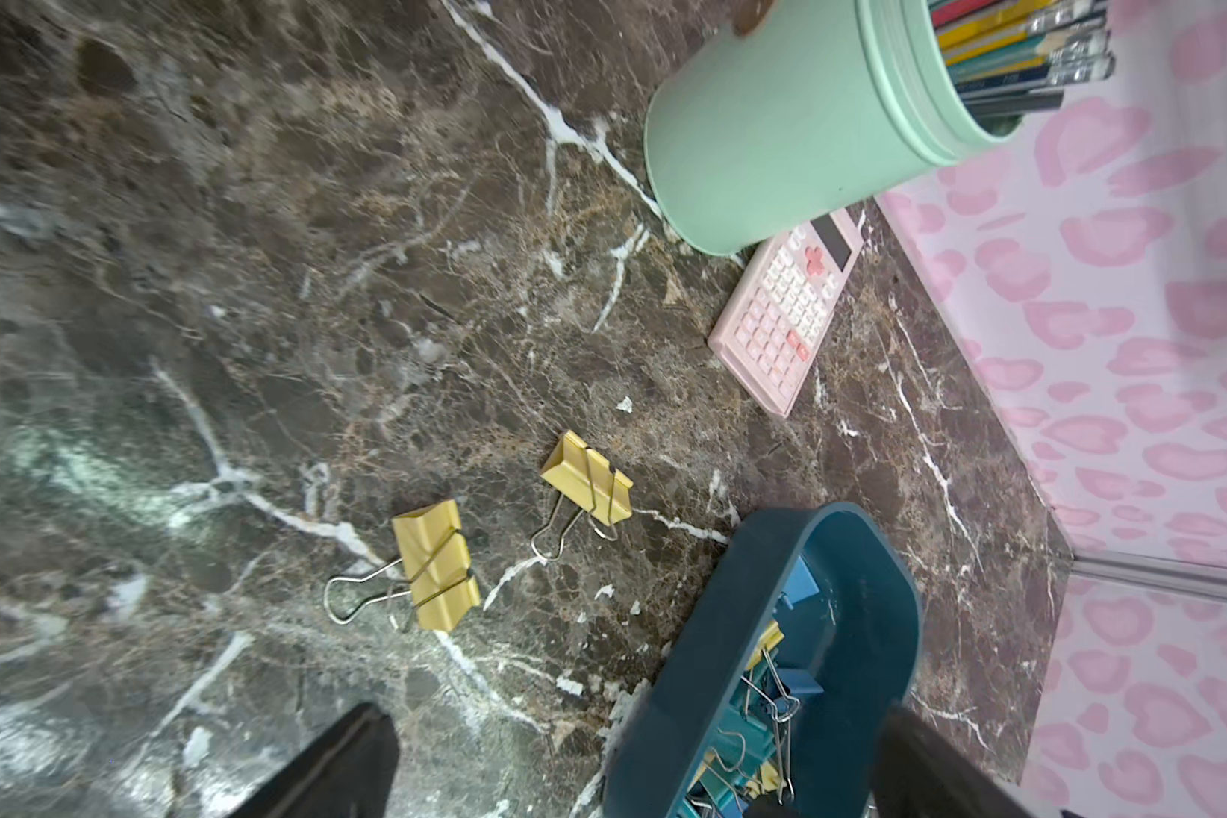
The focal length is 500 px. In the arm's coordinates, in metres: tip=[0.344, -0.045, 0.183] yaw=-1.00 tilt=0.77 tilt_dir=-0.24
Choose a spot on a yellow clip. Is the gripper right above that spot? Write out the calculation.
Yellow clip: pixel (425, 530)
Where the gripper would land: (431, 582)
Gap right in the image ≈ -0.002 m
Gap up in the image ≈ 0.021 m
Image right, in the arm's axes = (cos(yaw), sin(yaw)) = (cos(-1.00), sin(-1.00)) = (0.540, -0.841)
Image up, in the arm's axes = (-sin(yaw), cos(yaw)) = (0.841, 0.540)
Move = gap right × image right + gap up × image up = -0.002 × (0.540, -0.841) + 0.021 × (0.841, 0.540) = (0.017, 0.013) m
Goal = tip + move = (0.344, -0.045) + (0.017, 0.013) = (0.361, -0.032) m
Length of the move = √(0.017² + 0.013²) = 0.021 m
Lined up (within 0.02 m)? 0.021 ≥ 0.02, so no
